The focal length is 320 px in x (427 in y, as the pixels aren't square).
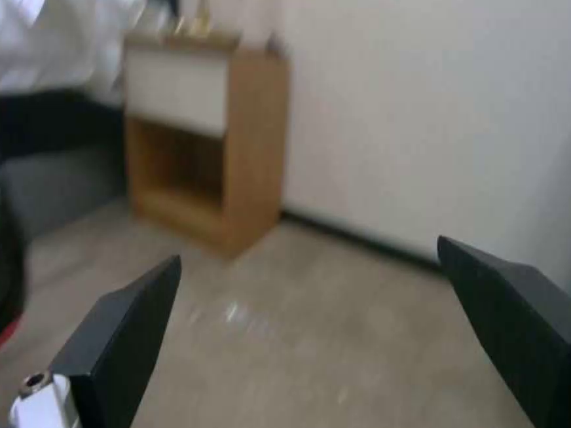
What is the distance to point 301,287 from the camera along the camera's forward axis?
0.860m

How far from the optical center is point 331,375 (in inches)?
24.70

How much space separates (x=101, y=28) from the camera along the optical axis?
2.907 feet

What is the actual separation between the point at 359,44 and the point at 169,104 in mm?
559

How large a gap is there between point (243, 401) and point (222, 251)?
41.6cm

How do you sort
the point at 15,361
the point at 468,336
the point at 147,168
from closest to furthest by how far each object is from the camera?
the point at 15,361
the point at 468,336
the point at 147,168

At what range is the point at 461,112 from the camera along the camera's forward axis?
0.860 meters

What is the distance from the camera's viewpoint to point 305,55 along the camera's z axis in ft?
3.386

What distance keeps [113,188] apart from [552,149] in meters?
1.339

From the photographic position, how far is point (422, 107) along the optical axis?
903 mm

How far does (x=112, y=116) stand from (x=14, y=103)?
0.924ft

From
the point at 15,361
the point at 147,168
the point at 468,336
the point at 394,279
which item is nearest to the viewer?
the point at 15,361

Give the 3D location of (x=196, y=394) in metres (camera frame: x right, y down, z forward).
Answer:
(-0.157, 0.239, 0.561)

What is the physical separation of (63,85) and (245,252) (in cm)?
58.2

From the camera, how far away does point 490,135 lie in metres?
0.839

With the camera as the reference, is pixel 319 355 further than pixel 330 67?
No

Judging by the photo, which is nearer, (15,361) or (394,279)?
(15,361)

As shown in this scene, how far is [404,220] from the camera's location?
98.6 centimetres

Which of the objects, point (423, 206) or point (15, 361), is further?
point (423, 206)

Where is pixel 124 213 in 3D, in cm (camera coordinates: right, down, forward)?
(-55.0, -0.1, 109.8)

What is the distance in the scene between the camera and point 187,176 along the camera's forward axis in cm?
124.7

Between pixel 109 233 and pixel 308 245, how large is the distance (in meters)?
0.617

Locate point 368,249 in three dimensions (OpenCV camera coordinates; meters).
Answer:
(0.275, 0.089, 1.068)
